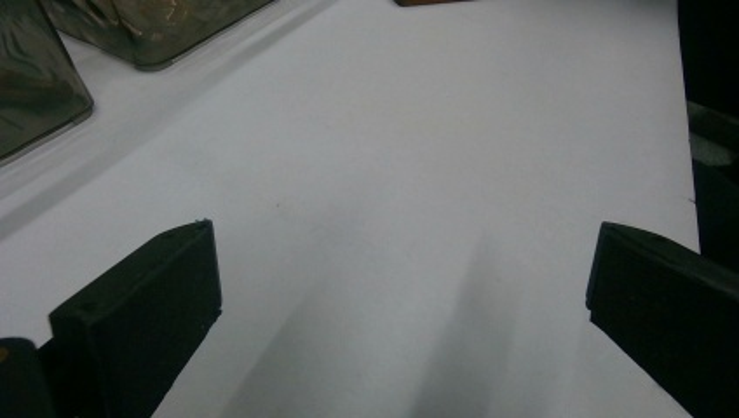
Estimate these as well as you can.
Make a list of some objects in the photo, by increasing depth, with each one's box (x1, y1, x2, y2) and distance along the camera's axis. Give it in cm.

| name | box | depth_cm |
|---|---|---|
| transparent plastic container | [0, 0, 92, 158] | 14.7 |
| transparent plastic container | [42, 0, 274, 70] | 17.7 |

